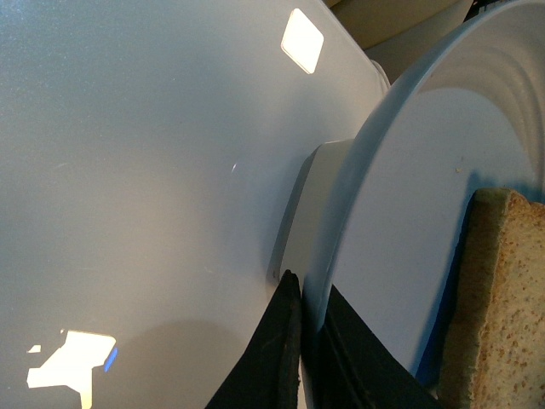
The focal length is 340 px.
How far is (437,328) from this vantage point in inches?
5.92

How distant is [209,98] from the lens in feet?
1.355

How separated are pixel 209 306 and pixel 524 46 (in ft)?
1.220

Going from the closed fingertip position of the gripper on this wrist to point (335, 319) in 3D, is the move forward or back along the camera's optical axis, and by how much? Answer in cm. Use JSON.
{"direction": "back", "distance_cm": 2.5}

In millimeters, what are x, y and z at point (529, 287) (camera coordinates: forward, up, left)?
(150, -35, -115)

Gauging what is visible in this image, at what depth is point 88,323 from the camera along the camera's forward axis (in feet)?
1.054

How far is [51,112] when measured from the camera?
30.5 centimetres

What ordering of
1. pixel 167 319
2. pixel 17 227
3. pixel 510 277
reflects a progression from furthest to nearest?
1. pixel 167 319
2. pixel 17 227
3. pixel 510 277

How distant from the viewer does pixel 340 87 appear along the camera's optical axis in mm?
579

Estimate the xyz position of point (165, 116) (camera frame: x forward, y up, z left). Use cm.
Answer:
(37.7, 10.3, 11.9)

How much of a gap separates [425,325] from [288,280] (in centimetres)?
9.1

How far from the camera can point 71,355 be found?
31.2 centimetres

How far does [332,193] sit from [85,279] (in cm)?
31.3

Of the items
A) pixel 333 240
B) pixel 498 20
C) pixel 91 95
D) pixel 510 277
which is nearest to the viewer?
pixel 333 240

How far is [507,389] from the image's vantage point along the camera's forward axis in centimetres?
14.5

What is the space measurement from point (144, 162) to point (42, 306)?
0.539ft

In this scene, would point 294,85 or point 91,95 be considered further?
point 294,85

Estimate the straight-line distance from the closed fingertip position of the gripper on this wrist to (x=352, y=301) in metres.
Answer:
0.029

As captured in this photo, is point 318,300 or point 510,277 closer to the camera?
point 318,300

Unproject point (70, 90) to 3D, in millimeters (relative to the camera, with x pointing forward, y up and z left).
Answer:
(315, 111, 189)

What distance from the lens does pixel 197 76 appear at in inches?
15.87

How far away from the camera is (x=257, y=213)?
1.496 feet

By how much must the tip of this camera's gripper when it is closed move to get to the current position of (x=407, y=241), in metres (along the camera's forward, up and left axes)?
(0.032, 0.009, -0.044)

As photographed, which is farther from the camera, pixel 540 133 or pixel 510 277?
pixel 540 133

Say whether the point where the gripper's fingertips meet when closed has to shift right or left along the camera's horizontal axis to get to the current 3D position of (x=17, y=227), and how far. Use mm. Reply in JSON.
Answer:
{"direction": "left", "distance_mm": 227}

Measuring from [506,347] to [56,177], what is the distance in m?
0.350

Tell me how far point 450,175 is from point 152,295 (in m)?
0.319
